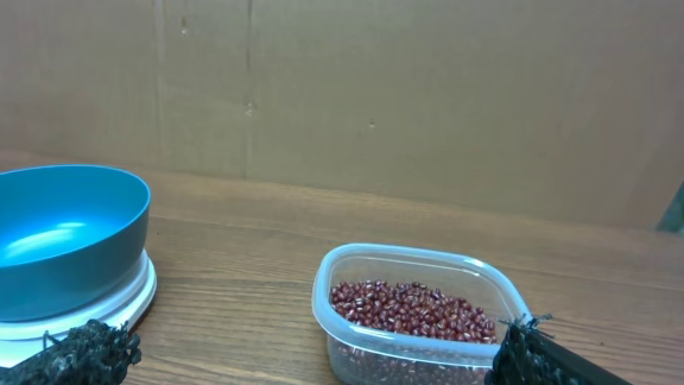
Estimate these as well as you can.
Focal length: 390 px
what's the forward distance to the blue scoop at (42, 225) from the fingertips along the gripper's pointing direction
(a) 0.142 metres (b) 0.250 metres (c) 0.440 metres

b

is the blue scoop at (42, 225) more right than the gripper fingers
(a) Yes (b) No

b

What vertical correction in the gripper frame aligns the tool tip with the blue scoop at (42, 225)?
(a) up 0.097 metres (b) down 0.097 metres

b

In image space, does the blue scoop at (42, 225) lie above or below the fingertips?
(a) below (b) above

b

